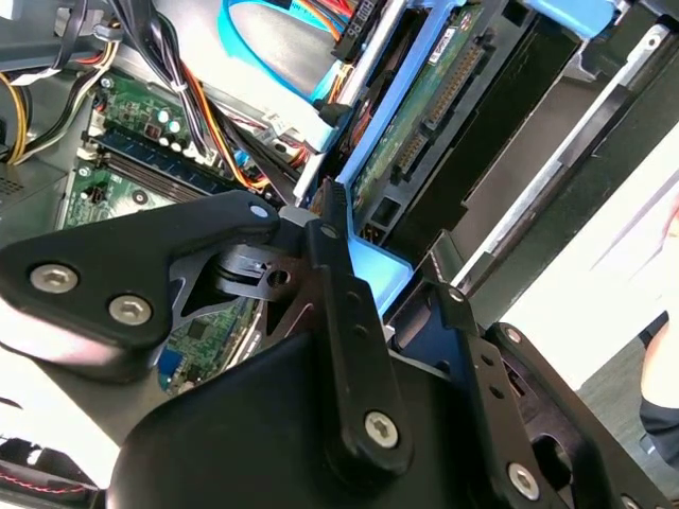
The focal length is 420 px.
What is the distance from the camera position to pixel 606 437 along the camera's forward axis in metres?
0.093

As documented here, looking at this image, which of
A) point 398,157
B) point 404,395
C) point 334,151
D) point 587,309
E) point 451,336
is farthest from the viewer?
point 587,309

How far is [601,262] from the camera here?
370 millimetres

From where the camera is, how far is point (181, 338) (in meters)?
0.399

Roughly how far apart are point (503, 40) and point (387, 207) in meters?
0.067

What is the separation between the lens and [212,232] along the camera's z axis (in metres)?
0.092

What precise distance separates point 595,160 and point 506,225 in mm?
39

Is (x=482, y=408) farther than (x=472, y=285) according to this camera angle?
No

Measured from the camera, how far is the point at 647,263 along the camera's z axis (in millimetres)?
369

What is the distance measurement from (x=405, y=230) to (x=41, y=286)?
0.122 metres

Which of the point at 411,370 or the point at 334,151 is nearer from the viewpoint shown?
the point at 411,370

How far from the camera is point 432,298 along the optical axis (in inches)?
4.80

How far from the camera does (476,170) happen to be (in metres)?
0.150

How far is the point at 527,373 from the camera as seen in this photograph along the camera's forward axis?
0.354 feet

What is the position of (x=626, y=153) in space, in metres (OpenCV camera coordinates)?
(0.103, -0.035, 0.149)

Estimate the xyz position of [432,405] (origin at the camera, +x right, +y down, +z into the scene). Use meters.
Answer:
(0.018, 0.030, 0.082)

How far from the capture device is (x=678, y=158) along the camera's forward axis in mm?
326

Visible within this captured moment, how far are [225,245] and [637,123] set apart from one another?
0.145 metres

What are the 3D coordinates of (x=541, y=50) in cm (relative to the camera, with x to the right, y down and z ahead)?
(6.6, -6.5, 13.5)

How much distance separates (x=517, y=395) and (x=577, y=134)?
0.102m

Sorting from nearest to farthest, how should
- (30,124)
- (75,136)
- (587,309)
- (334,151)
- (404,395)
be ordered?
(404,395) → (334,151) → (30,124) → (75,136) → (587,309)

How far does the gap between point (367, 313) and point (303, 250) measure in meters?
0.029

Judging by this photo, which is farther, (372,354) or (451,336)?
(451,336)
